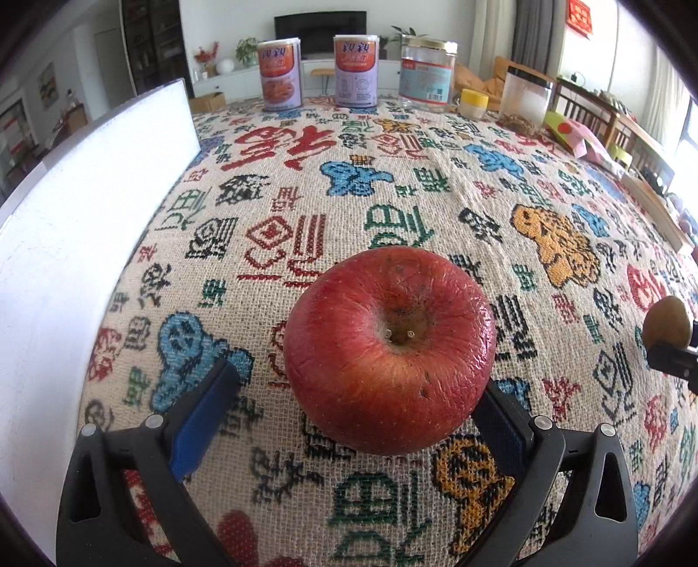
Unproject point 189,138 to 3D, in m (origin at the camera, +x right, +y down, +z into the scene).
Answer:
(-0.174, -0.168, 0.232)

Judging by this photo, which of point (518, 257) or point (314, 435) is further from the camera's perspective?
point (518, 257)

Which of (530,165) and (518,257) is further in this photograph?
(530,165)

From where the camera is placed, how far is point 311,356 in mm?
73

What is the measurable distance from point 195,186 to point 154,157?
2.04 inches

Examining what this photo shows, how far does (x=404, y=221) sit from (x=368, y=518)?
0.166 meters

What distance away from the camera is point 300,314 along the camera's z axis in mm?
82

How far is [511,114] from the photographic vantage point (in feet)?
1.054

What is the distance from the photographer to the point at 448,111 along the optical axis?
1.164ft

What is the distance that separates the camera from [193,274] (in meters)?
0.147

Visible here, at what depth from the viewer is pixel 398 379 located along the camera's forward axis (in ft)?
0.218

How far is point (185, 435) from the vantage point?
0.061 meters

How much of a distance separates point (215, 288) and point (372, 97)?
35.1 centimetres

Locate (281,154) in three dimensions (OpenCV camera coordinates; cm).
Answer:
(-6.3, -13.2, 23.8)

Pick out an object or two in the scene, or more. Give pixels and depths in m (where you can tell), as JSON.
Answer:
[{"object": "red apple", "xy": [388, 349], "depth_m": 0.074}, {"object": "brown fruit", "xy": [665, 321]}, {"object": "clear jar", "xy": [428, 72]}, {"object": "small yellow-lidded pot", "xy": [474, 104], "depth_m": 0.317}, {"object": "black-lidded container", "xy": [526, 98], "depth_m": 0.283}, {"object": "patterned tablecloth", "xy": [306, 210], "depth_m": 0.180}]

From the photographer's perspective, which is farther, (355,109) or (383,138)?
(355,109)

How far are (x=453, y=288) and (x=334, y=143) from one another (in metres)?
0.227

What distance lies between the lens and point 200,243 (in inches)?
6.44
